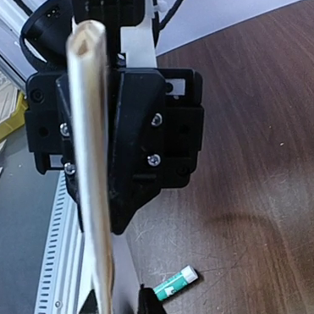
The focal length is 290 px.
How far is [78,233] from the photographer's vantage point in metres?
0.461

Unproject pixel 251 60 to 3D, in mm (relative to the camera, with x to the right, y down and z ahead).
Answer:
(187, -183, 517)

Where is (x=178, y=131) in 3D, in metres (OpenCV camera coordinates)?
(0.012, -0.015, 0.166)

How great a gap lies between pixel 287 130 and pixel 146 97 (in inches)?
13.26

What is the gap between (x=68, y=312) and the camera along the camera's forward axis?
0.374 meters

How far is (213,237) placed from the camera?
1.177 ft

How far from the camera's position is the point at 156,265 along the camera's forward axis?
369 mm

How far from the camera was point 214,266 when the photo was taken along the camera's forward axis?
13.20 inches

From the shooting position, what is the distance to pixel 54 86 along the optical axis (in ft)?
0.463

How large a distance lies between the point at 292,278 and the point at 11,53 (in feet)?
2.690

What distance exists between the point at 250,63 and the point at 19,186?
0.568m

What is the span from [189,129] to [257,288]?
232 mm

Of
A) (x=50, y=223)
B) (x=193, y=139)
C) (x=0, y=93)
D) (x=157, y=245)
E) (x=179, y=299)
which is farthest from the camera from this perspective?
(x=0, y=93)

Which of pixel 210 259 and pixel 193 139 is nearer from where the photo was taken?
pixel 193 139

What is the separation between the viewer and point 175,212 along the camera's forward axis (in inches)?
16.01

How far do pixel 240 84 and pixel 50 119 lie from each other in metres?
0.418

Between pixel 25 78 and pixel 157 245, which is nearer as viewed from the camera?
pixel 157 245

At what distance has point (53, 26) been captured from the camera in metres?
0.195

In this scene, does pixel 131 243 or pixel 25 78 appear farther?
pixel 25 78

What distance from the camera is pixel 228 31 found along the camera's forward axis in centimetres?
60.9

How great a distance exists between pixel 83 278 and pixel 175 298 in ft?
0.501

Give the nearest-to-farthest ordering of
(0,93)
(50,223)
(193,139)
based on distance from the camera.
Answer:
1. (193,139)
2. (50,223)
3. (0,93)

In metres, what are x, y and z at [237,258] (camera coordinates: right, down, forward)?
(0.100, 0.123, 0.328)
